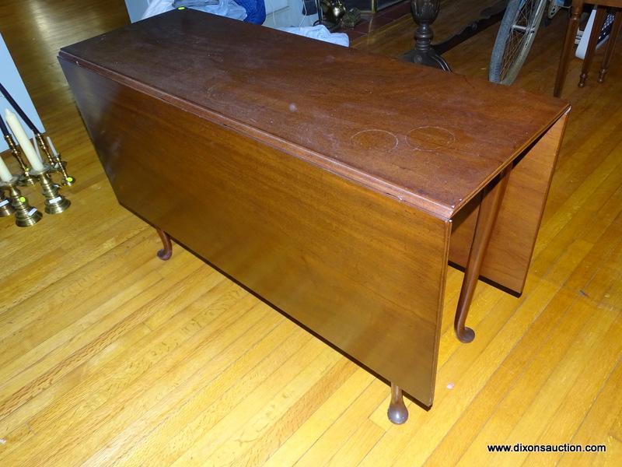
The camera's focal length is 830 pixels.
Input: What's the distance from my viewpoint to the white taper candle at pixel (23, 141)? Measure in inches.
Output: 119.4 inches
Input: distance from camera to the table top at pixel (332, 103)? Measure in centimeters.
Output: 217.1 centimeters
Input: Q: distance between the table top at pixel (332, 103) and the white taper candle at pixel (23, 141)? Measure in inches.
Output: 55.0 inches
